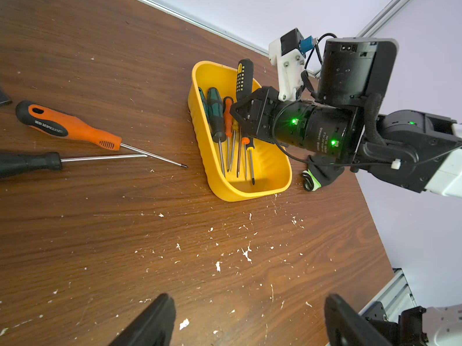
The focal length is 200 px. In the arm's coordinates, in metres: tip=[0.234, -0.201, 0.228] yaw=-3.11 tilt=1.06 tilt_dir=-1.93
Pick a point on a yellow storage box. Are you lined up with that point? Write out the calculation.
Yellow storage box: at (234, 189)
Spot straight below the gripper: (155, 294)
Gap right in the picture ≈ 0.072 m
Gap up in the picture ≈ 0.130 m
Picture right, in the arm's axes = (cos(yaw), sin(yaw)) = (cos(-3.11), sin(-3.11)) = (-1.000, -0.032)
Picture up, in the arm's axes = (-sin(yaw), cos(yaw)) = (0.032, -1.000)
Move = gap right × picture right + gap up × picture up = 0.072 × (-1.000, -0.032) + 0.130 × (0.032, -1.000) = (-0.068, -0.132) m
New position = tip + move = (0.234, -0.201) + (-0.068, -0.132) = (0.166, -0.333) m
Distance to move = √((-0.068)² + (-0.132)²) = 0.148 m
Lined up (within 0.02 m)? 0.148 ≥ 0.02, so no
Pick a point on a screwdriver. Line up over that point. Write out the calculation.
Screwdriver: at (49, 121)
Spot straight below the gripper: (155, 294)
Gap right in the picture ≈ -0.156 m
Gap up in the picture ≈ 0.169 m
Picture right, in the arm's axes = (cos(yaw), sin(yaw)) = (cos(-3.11), sin(-3.11)) = (-1.000, -0.032)
Picture up, in the arm's axes = (-sin(yaw), cos(yaw)) = (0.032, -1.000)
Move = gap right × picture right + gap up × picture up = -0.156 × (-1.000, -0.032) + 0.169 × (0.032, -1.000) = (0.161, -0.164) m
New position = tip + move = (0.234, -0.201) + (0.161, -0.164) = (0.395, -0.365) m
Distance to move = √(0.161² + (-0.164)²) = 0.230 m
Lined up to begin with (within 0.02 m)? 0.230 ≥ 0.02, so no
